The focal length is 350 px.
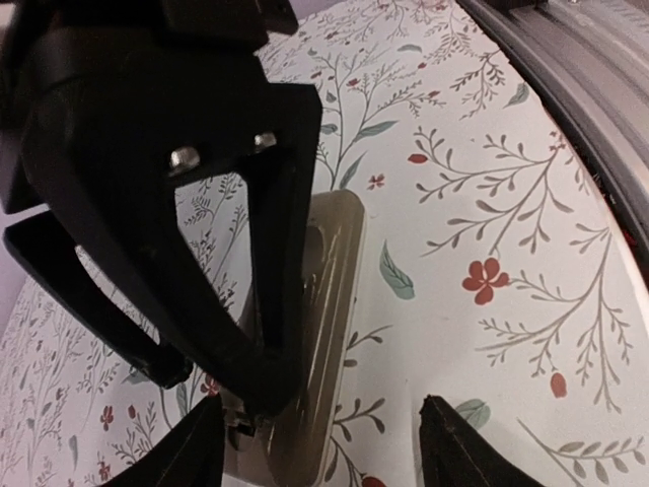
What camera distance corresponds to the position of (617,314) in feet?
0.29

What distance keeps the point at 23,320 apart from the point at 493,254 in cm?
53.7

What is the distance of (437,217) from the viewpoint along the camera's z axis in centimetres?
14.9

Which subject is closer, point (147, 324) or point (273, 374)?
point (273, 374)

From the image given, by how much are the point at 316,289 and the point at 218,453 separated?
0.07 metres

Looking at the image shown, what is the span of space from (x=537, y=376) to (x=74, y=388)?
0.29 metres

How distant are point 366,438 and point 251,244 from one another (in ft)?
0.26

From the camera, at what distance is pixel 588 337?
0.09 meters

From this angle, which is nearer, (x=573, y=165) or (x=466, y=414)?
(x=466, y=414)

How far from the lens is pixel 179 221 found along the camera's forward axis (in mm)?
256

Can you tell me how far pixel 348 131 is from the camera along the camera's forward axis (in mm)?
219

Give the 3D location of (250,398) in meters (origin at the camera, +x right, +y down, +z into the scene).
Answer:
(-0.017, 0.039, 0.077)

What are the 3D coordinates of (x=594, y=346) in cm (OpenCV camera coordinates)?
(9.2, 3.6, 8.7)

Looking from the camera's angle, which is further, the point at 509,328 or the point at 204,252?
the point at 204,252

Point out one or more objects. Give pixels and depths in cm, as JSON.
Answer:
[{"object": "remote control", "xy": [327, 304], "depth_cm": 12.9}]

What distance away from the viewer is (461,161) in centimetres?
16.0

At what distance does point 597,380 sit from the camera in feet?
0.27

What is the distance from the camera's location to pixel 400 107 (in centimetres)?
20.9
